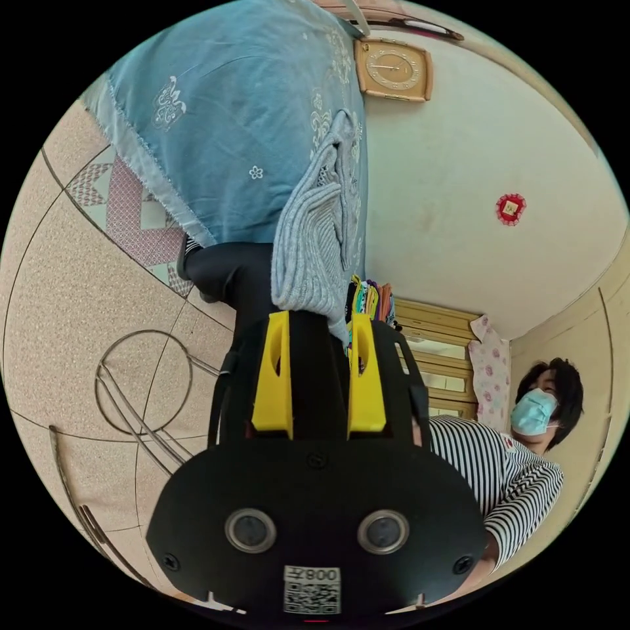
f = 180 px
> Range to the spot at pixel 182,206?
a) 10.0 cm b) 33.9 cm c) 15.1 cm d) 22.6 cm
d)
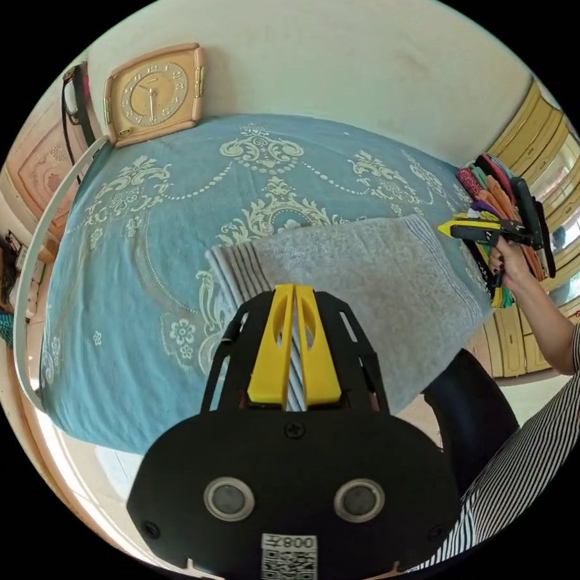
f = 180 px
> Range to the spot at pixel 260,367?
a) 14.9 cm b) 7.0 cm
b)
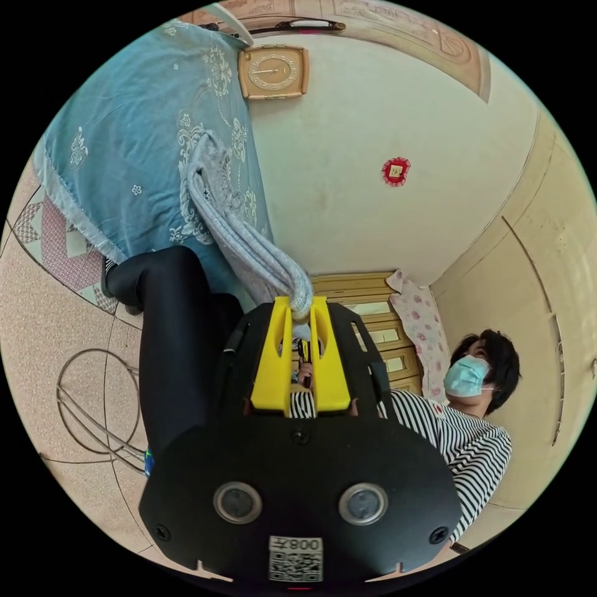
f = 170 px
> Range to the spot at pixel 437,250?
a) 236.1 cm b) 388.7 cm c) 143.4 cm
c)
